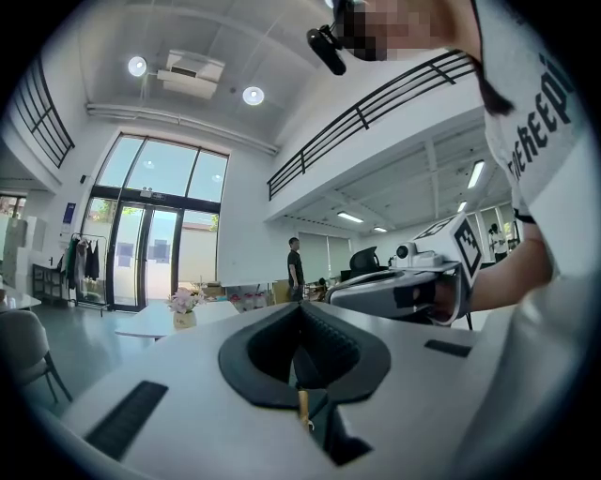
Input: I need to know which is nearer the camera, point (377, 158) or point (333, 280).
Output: Point (377, 158)
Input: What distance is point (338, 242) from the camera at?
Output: 5.82 m
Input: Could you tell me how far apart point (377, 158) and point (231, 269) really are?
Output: 3.47 m
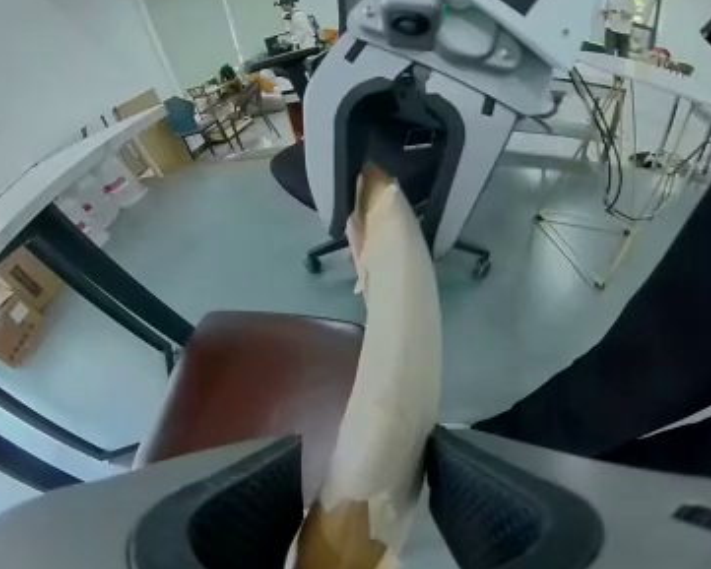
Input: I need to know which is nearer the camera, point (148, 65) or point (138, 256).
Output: Point (138, 256)
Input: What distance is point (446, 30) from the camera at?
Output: 0.11 m
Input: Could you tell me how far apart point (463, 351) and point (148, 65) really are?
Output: 3.90 m
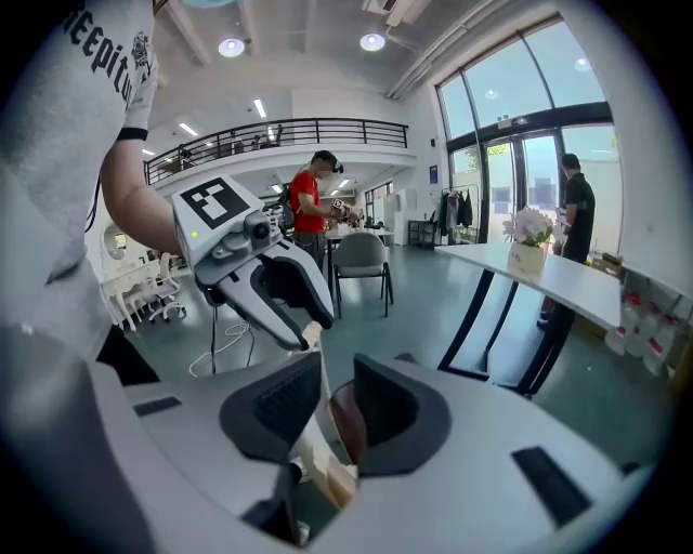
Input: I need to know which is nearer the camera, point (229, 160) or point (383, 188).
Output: Point (229, 160)
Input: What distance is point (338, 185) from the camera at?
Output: 4.94 m
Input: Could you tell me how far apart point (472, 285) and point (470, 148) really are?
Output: 2.91 m
